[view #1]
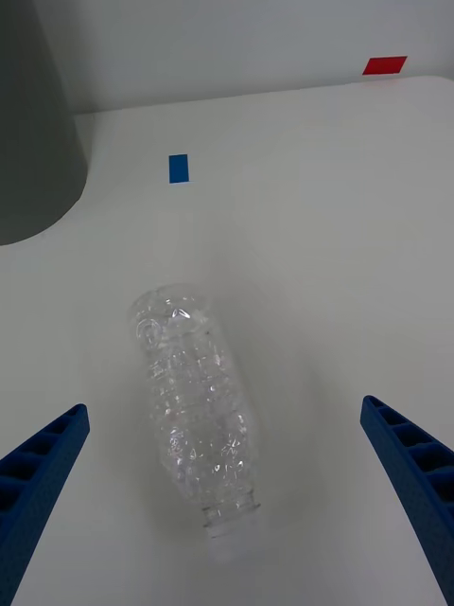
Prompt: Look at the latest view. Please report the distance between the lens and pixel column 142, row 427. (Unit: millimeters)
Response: about 260 millimetres

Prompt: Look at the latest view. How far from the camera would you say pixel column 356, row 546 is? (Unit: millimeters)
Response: about 226 millimetres

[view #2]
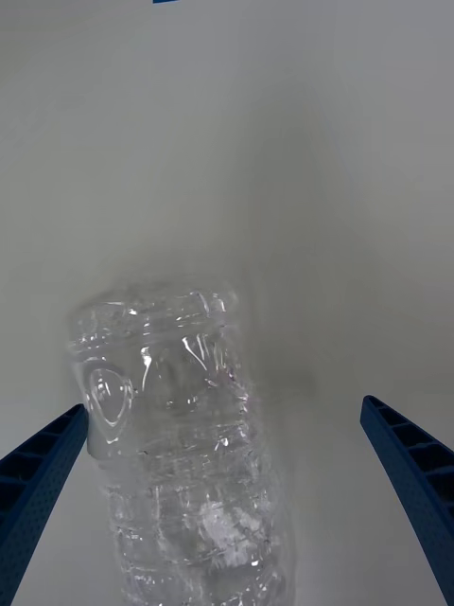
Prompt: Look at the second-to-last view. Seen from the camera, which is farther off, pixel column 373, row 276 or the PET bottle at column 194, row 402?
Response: pixel column 373, row 276

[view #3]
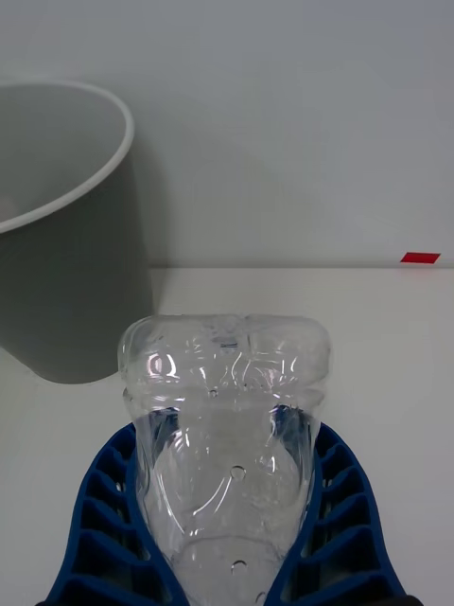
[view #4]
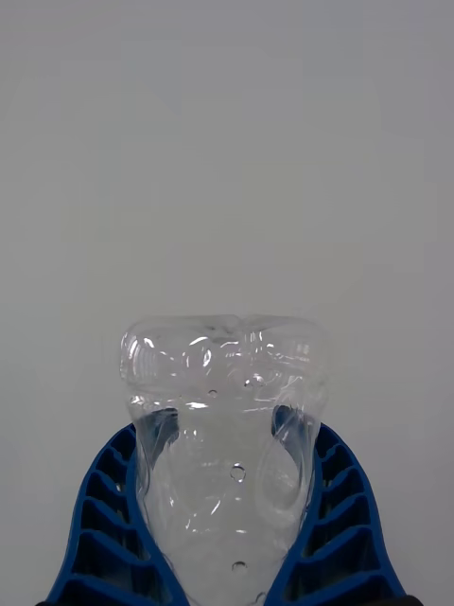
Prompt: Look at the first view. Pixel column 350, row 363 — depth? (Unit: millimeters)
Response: about 277 millimetres

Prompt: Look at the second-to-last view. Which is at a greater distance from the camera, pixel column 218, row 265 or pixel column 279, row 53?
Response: pixel column 218, row 265

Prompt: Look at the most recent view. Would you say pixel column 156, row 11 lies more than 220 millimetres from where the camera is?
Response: yes

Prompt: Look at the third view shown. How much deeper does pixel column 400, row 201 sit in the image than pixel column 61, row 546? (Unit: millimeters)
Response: about 102 millimetres

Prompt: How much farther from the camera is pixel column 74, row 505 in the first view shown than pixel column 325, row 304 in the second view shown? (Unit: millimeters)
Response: 78 millimetres

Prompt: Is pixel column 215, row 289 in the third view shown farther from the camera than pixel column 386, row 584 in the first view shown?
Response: yes

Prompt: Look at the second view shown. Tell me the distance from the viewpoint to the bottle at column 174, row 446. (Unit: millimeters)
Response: about 166 millimetres

